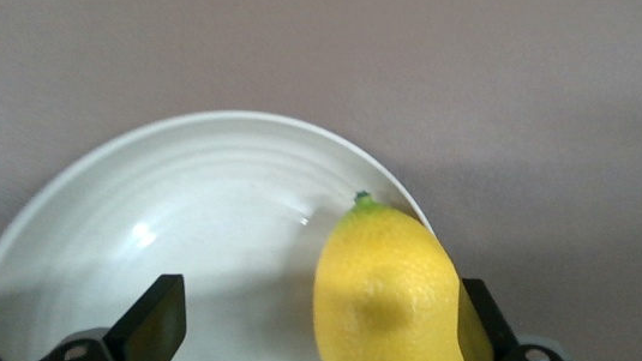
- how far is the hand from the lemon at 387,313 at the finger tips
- around 0.024 meters
